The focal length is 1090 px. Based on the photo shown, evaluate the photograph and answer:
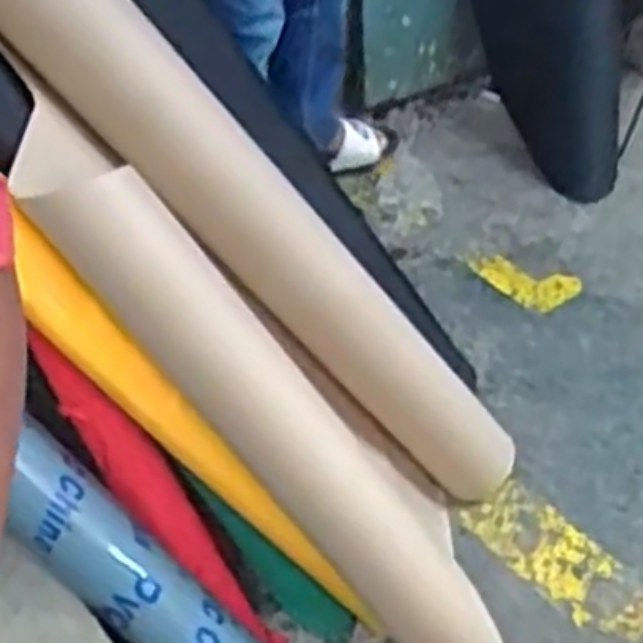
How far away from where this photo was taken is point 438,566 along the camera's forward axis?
1.282 m

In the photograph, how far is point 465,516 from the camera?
5.602ft

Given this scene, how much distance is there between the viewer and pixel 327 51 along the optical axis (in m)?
2.041

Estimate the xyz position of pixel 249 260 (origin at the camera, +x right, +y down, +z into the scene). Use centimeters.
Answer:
(-9.4, -8.0, 143.1)

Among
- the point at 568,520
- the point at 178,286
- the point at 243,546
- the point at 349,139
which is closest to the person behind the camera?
the point at 178,286

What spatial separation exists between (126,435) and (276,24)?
0.797 m

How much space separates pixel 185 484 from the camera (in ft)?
4.778

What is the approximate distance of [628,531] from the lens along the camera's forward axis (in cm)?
171.9

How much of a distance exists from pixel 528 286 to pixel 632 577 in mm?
662

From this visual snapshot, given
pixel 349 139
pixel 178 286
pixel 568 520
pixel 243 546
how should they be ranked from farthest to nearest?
pixel 349 139
pixel 568 520
pixel 243 546
pixel 178 286

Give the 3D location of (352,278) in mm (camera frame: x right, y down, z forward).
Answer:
(44, -62, 1541)

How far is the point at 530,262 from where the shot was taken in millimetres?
2218

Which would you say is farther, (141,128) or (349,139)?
(349,139)

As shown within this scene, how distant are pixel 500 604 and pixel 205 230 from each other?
27.96 inches

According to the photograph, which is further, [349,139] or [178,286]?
[349,139]

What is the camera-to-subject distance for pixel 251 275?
144.4cm

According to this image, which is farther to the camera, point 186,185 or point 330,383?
point 330,383

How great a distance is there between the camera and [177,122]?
132.1cm

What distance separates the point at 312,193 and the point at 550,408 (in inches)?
24.49

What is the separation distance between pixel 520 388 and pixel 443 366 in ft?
0.945

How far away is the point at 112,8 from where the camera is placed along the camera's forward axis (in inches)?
49.52

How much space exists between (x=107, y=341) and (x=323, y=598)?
513 millimetres

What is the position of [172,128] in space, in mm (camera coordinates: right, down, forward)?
(-180, -234, 1319)
